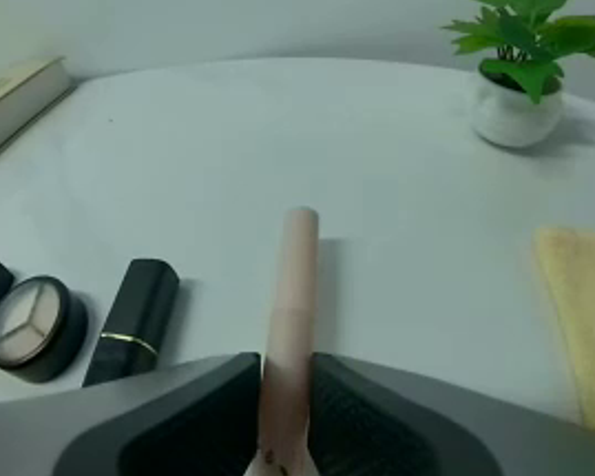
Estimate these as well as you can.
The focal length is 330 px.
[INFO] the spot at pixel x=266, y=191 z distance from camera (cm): 19.1
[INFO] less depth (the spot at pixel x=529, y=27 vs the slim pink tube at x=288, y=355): slim pink tube at x=288, y=355
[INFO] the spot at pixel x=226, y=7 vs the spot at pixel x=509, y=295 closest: spot at pixel x=509, y=295
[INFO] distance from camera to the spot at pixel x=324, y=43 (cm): 31.1
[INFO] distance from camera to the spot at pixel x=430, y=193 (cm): 17.7
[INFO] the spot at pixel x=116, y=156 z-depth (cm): 23.5
